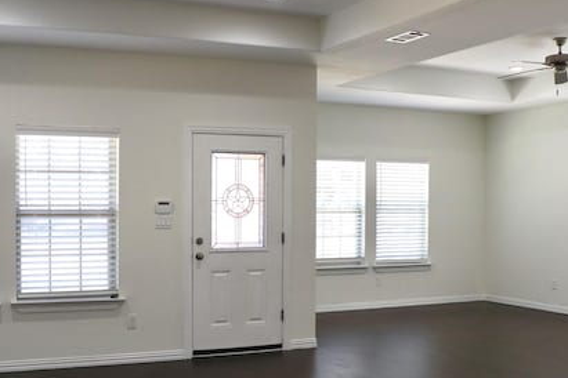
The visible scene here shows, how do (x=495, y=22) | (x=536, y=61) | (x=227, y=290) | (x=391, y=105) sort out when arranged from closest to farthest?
(x=495, y=22)
(x=227, y=290)
(x=536, y=61)
(x=391, y=105)

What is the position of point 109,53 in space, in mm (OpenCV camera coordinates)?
(-1473, -1148, 5373)

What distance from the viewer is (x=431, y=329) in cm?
713

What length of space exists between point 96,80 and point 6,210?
131 centimetres

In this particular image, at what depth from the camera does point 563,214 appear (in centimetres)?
832

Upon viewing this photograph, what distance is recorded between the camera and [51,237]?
17.0ft

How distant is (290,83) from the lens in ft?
19.8

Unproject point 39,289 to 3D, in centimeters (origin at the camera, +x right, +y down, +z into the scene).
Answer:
(-203, 83, 514)

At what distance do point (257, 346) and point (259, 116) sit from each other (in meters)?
2.14

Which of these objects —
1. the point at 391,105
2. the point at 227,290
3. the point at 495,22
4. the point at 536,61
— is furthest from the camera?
the point at 391,105

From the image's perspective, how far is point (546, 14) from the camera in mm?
4538

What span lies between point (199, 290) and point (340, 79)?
2664 mm

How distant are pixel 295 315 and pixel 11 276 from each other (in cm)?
257

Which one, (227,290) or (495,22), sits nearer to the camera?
(495,22)

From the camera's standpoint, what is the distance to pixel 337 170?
27.3ft

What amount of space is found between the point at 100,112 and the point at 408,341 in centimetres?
373

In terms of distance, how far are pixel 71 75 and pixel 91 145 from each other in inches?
23.7

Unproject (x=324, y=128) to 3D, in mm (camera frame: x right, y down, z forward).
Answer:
(502, -759, 8216)

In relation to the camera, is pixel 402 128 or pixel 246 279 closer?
pixel 246 279

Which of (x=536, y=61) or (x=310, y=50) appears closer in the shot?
(x=310, y=50)

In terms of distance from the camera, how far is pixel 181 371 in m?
5.14

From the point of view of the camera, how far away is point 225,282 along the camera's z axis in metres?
5.76

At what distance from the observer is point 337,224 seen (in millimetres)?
8268
